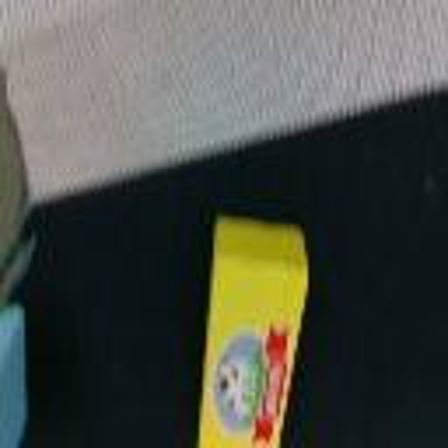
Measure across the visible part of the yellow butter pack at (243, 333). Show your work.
Real span ≈ 3.4 cm
Opposite edges: (206, 331), (294, 338)
Span in the image = √((294 - 206)² + (338 - 331)²) = 88 px
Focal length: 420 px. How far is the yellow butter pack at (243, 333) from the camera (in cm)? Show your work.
Depth = focal length × real span / span in the image = 420 × 3.4 / 88 = 16.2 cm
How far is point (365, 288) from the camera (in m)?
0.181
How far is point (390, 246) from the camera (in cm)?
17.4
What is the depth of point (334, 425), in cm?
21.1
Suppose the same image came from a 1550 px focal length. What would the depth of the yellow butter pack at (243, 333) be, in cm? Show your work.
Depth = focal length × real span / span in the image = 1550 × 3.4 / 88 = 59.9 cm
